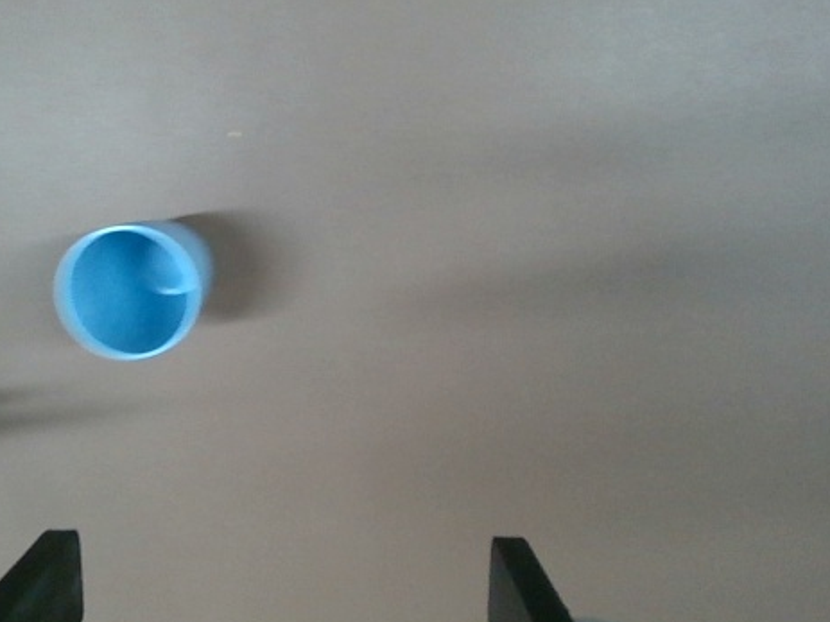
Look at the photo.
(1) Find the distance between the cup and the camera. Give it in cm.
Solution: 48.6 cm
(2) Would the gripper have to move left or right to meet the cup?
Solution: Left
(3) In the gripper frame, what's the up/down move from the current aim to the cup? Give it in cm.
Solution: Up: 5.2 cm
